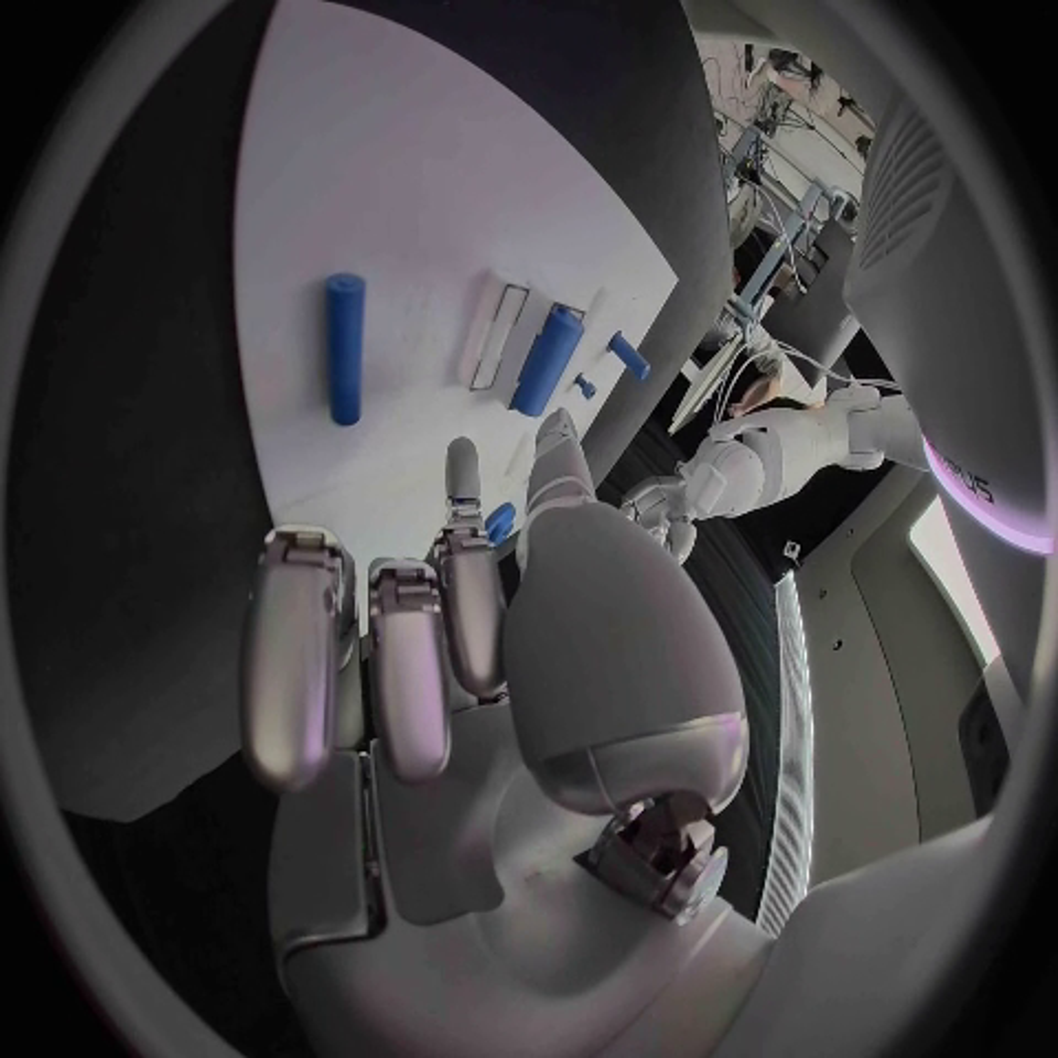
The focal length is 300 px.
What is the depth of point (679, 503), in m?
0.379
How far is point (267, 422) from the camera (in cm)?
9.3
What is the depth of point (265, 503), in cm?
11.9
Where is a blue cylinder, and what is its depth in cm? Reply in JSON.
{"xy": [347, 292], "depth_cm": 7.6}
